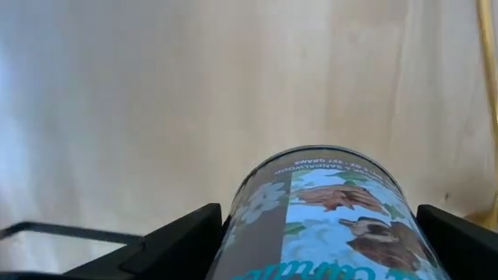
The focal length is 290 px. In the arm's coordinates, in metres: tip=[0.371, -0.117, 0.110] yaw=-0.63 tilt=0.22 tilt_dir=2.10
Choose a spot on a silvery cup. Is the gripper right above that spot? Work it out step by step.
Silvery cup: at (336, 237)
Spot straight below the gripper: (334, 153)
Offset right in the picture ~ 0.008 m
Offset up in the picture ~ 0.014 m, ignoring height (the point only appears below the landing spot because of the viewpoint)
Picture right, in the arm's axes = (cos(yaw), sin(yaw)) = (cos(-0.63), sin(-0.63)) = (0.808, -0.589)
Picture up, in the arm's axes = (-sin(yaw), cos(yaw)) = (0.589, 0.808)
Move = offset right * picture right + offset up * picture up = 0.008 * (0.808, -0.589) + 0.014 * (0.589, 0.808) = (0.015, 0.007) m
Target = tip + move = (0.371, -0.117) + (0.015, 0.007) = (0.386, -0.110) m
Distance to move = sqrt(0.015**2 + 0.007**2) = 0.017 m
Lined up (within 0.02 m)? 0.017 < 0.02, so yes
